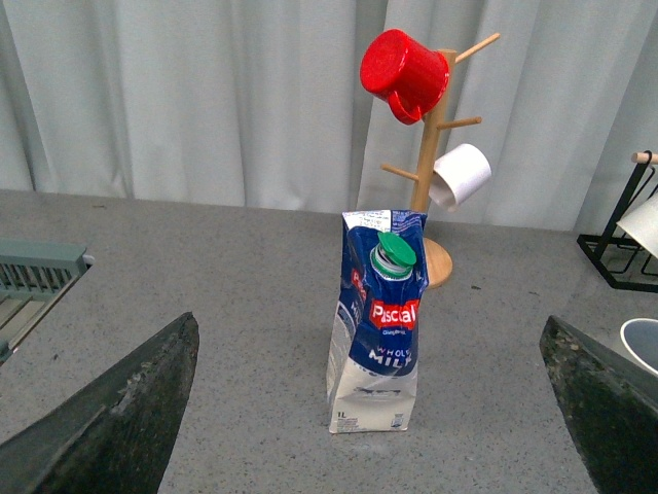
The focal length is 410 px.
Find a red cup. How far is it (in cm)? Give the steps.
Pixel: (407, 74)
Opposite edges: (372, 43), (437, 102)
Span in pixels = √((437 − 372)² + (102 − 43)²) = 88 px
True span ≈ 9.2 cm
Depth = focal length × true span ÷ span in pixels = 410 × 9.2 ÷ 88 = 42.9 cm
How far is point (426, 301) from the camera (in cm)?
54.6
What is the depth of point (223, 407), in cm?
39.5
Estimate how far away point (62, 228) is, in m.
0.643
